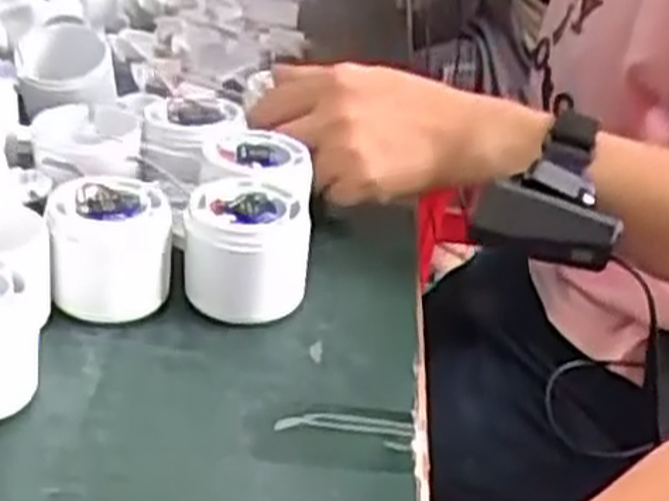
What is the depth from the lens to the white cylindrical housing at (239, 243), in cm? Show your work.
Edge pixels: (246, 179), (246, 325)
Real size parallel to the image plane ≈ 7.2 cm
Size in the image = 325 - 179 = 146 px
Focal length ≈ 1070 px
Depth = focal length * real size / size in the image = 1070 * 7.2 / 146 = 52.8 cm
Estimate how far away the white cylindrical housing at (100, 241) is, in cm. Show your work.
Edge pixels: (108, 176), (108, 325)
Real size parallel to the image plane ≈ 7.1 cm
Size in the image = 325 - 176 = 149 px
Depth = focal length * real size / size in the image = 1070 * 7.1 / 149 = 51.0 cm
